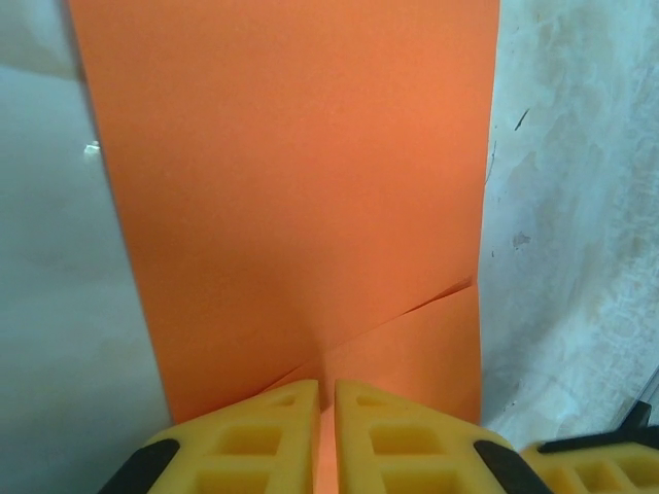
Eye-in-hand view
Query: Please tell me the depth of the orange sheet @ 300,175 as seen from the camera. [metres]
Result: 0.08m
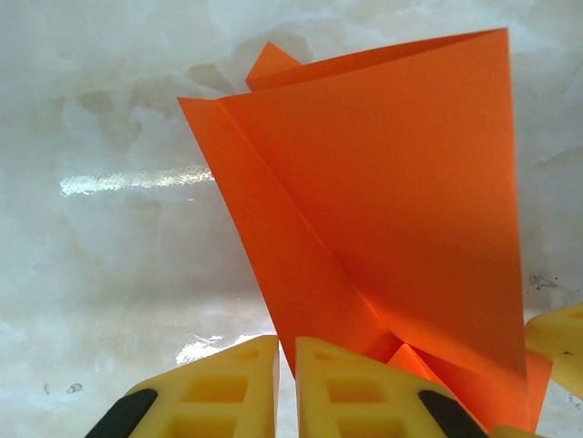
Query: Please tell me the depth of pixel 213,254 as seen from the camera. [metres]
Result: 0.13m
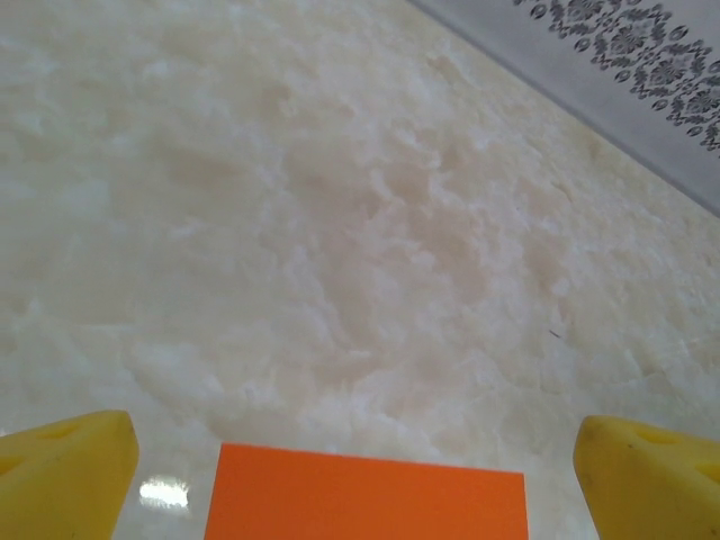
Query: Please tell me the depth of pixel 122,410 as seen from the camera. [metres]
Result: 0.19m
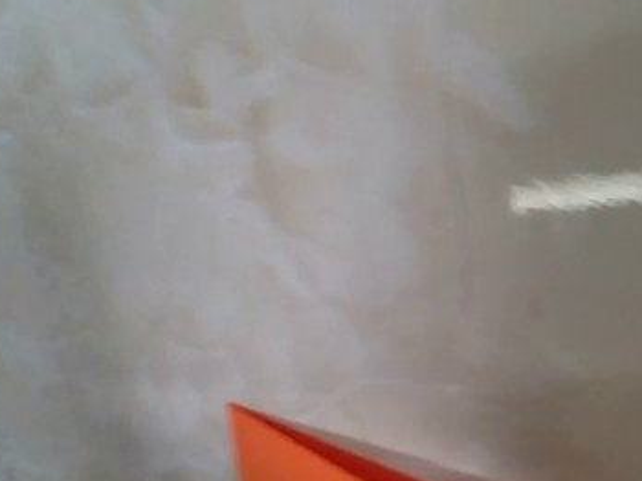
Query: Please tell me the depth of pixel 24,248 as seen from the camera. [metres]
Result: 0.23m
